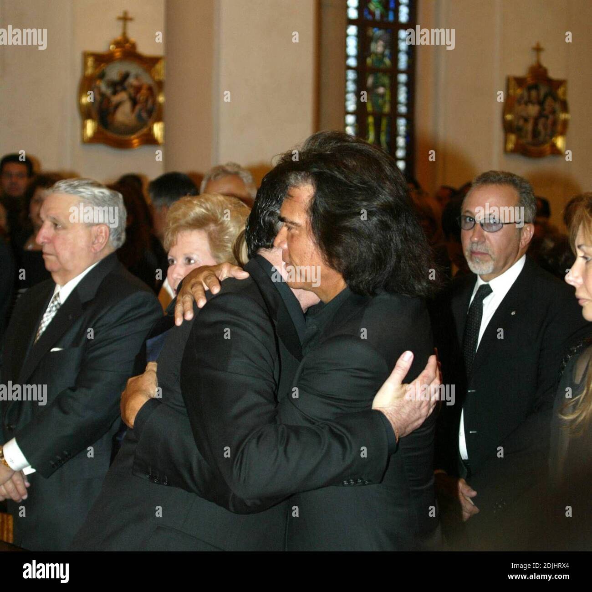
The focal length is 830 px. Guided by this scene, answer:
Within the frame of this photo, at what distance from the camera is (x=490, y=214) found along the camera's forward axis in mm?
4129

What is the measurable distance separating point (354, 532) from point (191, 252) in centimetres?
173

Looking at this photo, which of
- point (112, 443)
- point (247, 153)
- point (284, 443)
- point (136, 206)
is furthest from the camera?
point (247, 153)

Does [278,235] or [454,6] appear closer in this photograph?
[278,235]

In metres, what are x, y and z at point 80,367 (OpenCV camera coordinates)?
(-0.94, 0.31, 3.65)

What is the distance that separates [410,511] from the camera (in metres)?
2.33

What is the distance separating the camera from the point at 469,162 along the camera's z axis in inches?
498

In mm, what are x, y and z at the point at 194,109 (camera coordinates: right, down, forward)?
(-1178, -2163, 9695)

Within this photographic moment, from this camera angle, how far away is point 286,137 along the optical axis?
31.2 feet

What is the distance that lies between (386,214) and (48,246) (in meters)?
2.03

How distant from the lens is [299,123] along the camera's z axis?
9.56 metres

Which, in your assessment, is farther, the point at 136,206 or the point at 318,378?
the point at 136,206

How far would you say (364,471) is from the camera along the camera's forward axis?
7.21 feet

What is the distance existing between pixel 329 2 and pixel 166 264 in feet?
26.1

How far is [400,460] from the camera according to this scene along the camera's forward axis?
2.37 m

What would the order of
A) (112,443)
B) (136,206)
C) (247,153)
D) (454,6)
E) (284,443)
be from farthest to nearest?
(454,6) → (247,153) → (136,206) → (112,443) → (284,443)

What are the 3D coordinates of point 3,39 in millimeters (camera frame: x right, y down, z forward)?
(-3380, -2959, 9633)

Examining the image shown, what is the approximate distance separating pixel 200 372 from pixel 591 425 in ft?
3.99

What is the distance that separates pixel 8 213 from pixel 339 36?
21.3 feet

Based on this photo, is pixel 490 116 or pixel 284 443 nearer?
pixel 284 443

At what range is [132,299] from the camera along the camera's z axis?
372 centimetres

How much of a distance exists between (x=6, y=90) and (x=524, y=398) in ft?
25.8

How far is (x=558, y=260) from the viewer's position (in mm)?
5852
